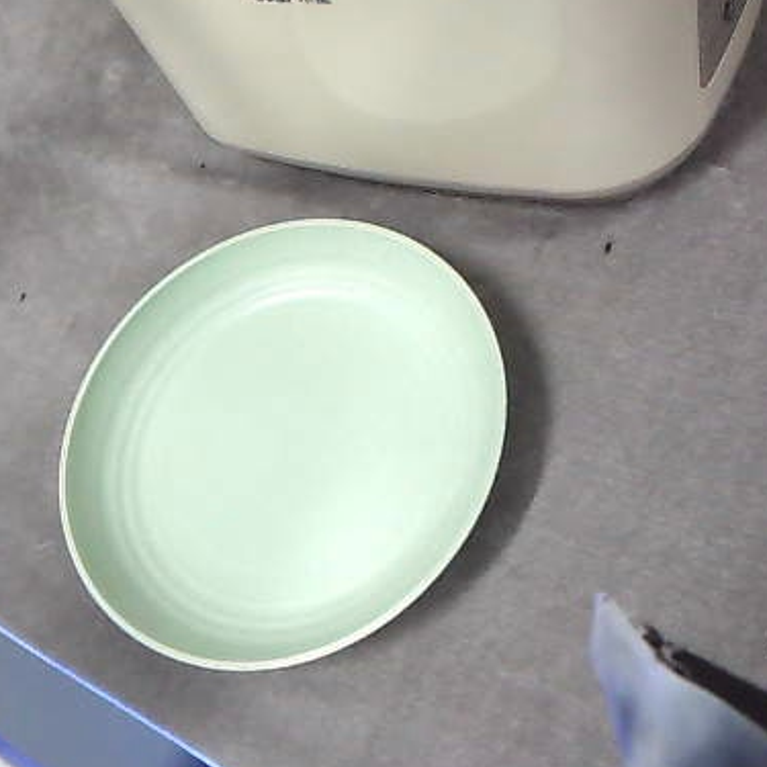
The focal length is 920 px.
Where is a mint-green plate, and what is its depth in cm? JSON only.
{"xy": [289, 438], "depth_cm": 39.2}
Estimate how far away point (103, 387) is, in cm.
42.2
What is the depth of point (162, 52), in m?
0.391
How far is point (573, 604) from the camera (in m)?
0.328
